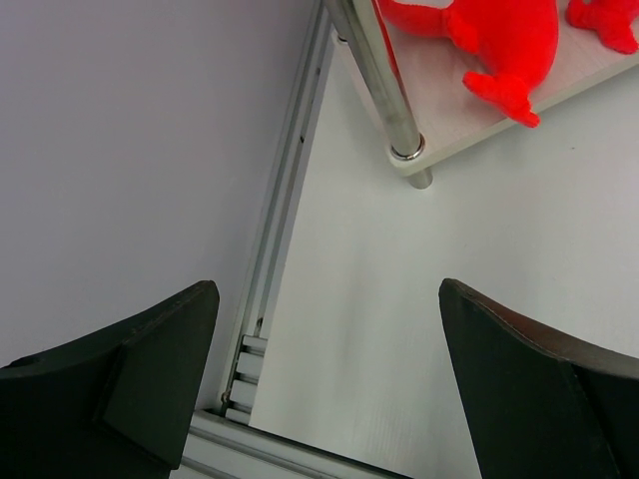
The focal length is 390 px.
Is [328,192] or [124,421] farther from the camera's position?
[328,192]

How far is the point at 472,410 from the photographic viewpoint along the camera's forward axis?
0.116 metres

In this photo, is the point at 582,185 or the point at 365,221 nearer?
the point at 582,185

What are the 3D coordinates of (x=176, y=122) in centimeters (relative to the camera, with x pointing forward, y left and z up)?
(38.2, 14.6, 11.6)

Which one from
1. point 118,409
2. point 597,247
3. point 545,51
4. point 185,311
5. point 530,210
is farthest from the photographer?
point 530,210

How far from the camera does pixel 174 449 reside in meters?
0.110

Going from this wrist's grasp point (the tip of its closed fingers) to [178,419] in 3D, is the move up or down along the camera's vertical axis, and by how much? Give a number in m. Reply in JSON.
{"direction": "down", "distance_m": 0.033}

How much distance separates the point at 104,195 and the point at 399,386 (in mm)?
299

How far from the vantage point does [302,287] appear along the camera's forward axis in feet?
1.348

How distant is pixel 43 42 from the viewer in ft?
0.888

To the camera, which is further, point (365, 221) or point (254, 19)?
point (254, 19)

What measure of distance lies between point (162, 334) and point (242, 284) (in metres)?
0.380

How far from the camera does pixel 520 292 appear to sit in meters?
0.329

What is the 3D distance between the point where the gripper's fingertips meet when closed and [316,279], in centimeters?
25.9

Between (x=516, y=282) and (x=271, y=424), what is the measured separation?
0.262m

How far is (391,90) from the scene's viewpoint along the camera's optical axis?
0.874 feet

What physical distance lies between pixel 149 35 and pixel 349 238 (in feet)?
0.874

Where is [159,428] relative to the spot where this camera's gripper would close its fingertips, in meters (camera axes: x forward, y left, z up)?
(-0.049, 0.044, -0.030)

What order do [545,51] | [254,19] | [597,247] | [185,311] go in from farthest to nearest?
[254,19]
[597,247]
[545,51]
[185,311]

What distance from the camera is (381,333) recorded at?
36.3cm

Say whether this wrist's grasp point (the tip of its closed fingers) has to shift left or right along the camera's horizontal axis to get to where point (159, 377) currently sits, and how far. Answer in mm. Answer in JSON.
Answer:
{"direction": "left", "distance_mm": 44}

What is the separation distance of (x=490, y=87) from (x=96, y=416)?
0.303 m

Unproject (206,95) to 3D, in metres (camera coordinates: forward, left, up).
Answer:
(0.417, 0.127, 0.156)

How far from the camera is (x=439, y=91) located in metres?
0.346

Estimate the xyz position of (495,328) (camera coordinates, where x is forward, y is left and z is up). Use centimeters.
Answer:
(9.9, -4.4, -2.3)

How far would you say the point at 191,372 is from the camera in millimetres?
123

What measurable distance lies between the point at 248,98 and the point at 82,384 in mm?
461
